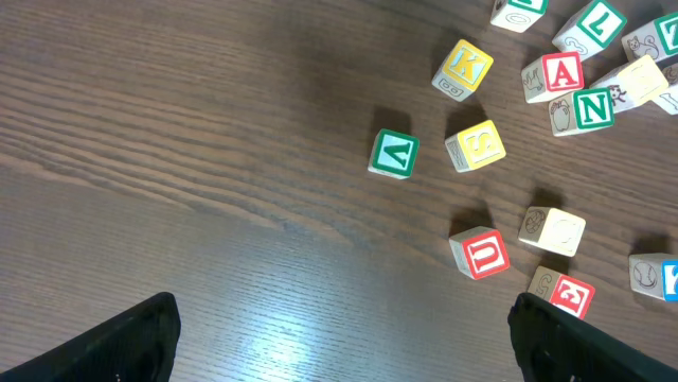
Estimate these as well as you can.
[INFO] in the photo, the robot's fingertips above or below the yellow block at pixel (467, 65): Below
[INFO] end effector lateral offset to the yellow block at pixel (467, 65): 96 mm to the right
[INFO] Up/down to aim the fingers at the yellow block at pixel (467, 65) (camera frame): Up
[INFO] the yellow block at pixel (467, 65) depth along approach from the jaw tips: 205 mm
